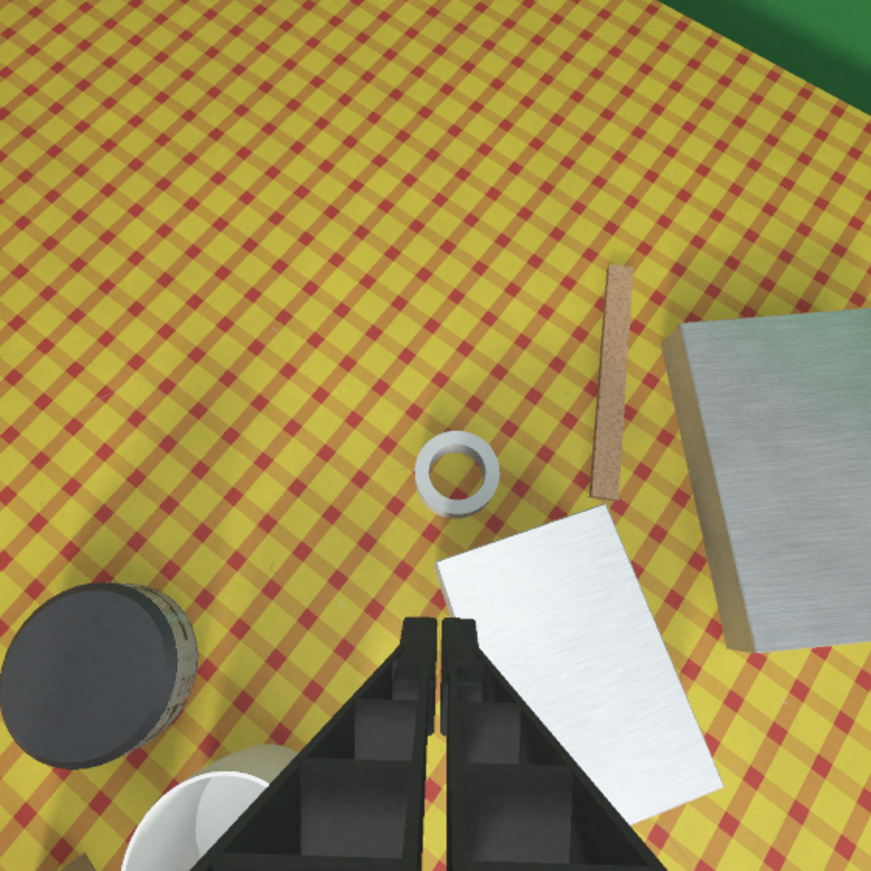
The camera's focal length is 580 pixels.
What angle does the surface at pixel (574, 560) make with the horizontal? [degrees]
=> 0°.
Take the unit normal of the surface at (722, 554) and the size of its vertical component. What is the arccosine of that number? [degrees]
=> 90°.
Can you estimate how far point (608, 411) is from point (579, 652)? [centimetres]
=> 14.7 centimetres.
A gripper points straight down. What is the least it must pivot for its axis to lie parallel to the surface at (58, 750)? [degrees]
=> 90°.
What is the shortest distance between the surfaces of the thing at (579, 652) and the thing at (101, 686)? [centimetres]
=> 13.3 centimetres.
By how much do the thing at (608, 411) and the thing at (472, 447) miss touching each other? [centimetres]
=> 5.5 centimetres.
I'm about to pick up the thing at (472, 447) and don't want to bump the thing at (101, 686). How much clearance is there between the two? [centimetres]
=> 14.2 centimetres.
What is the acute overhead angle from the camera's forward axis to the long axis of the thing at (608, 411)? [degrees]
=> 6°.
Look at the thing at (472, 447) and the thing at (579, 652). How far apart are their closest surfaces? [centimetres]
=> 2.1 centimetres.
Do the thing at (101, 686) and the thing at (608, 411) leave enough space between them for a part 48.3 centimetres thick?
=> No.
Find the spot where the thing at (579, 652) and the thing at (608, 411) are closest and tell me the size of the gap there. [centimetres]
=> 1.5 centimetres.
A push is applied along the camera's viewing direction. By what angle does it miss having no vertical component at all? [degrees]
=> 74°.
